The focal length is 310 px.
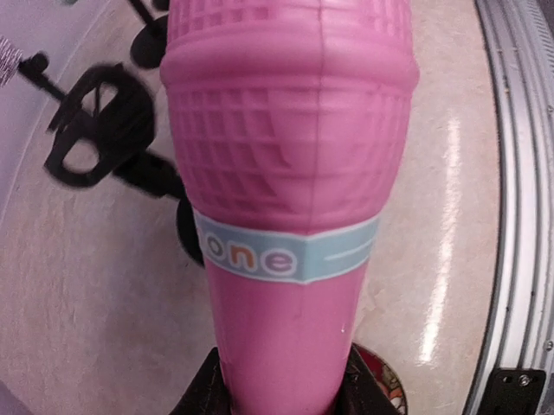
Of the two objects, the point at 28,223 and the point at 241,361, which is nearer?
the point at 241,361

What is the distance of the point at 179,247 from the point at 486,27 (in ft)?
1.618

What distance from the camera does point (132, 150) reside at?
0.374 ft

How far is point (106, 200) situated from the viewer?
0.339 metres

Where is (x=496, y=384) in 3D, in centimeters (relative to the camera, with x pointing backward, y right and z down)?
(-20.2, 20.6, 16.6)

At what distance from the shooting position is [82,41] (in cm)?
46.8

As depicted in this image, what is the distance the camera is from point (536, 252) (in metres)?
0.230

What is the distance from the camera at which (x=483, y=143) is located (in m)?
0.270

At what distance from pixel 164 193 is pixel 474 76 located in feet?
1.175

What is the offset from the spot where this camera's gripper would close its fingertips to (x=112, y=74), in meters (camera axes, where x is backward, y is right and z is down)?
(-0.012, -0.071, -0.106)

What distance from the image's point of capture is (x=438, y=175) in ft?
0.893

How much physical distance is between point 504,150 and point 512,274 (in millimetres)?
131

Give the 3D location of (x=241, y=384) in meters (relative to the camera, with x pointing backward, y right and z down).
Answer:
(-0.059, -0.008, 0.038)

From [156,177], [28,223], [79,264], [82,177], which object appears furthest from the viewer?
[28,223]

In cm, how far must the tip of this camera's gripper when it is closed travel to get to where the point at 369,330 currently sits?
18.3

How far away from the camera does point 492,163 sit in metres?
0.263

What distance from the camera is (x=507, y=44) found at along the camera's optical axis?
0.293 meters

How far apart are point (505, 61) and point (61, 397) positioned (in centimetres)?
73.6

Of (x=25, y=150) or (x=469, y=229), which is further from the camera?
(x=25, y=150)

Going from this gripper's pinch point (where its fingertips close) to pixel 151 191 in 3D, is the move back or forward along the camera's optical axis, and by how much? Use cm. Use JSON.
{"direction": "forward", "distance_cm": 7.6}

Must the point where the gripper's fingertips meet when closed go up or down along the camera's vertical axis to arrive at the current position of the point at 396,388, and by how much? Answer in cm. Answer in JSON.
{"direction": "down", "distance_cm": 10.3}

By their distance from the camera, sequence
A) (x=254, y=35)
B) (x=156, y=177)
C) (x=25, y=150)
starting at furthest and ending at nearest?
(x=25, y=150), (x=156, y=177), (x=254, y=35)

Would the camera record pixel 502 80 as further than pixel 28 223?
No

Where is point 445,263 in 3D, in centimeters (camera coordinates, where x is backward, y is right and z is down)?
(-25.0, 15.4, 5.1)

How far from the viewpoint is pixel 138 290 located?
29.9 centimetres

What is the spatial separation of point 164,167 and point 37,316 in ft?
1.169

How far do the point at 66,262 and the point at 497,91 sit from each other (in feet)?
1.904
